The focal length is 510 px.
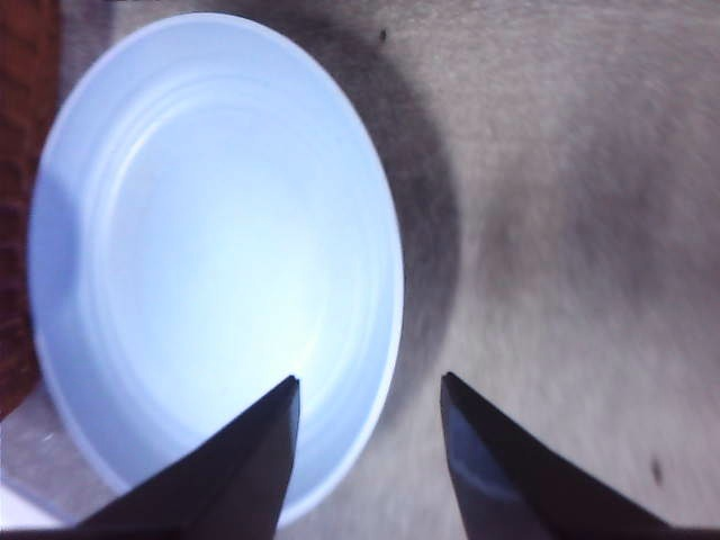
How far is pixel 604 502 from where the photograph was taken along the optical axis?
0.234ft

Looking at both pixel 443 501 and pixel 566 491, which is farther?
pixel 443 501

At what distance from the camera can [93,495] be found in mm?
274

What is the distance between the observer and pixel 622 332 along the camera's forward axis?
0.498 ft

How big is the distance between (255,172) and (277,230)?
2.7cm

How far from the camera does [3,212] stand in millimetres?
244

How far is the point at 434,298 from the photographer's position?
0.587ft

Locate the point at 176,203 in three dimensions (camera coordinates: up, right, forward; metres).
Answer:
(0.030, -0.089, 0.235)

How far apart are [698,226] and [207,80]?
19.5 centimetres

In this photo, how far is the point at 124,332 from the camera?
0.252 metres

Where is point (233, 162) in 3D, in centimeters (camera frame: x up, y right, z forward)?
(4.6, -5.9, 21.9)

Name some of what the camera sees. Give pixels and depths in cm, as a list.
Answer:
- matte blue round plate (134, 146): 24.7 cm

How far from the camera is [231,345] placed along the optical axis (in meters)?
0.223

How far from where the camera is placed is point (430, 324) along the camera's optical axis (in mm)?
180

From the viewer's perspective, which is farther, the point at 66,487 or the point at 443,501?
the point at 66,487

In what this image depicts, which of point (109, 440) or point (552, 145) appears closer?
point (552, 145)

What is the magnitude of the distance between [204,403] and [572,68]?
0.199 metres

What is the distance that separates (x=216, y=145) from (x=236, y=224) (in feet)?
0.119
